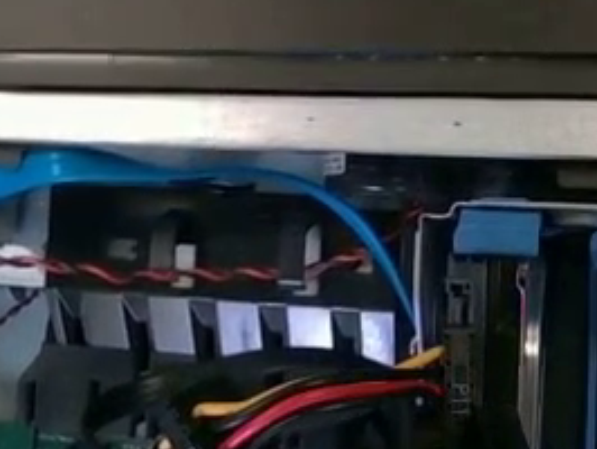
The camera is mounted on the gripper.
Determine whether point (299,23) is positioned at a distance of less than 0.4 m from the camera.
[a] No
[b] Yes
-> [b]
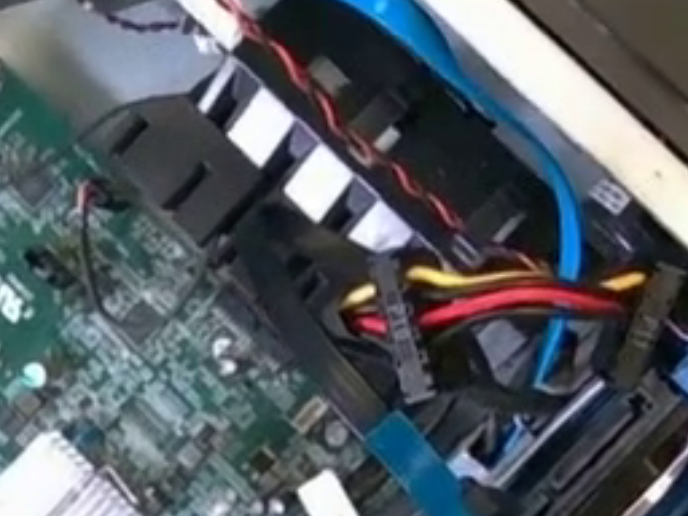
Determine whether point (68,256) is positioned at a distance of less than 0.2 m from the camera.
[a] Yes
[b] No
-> [b]
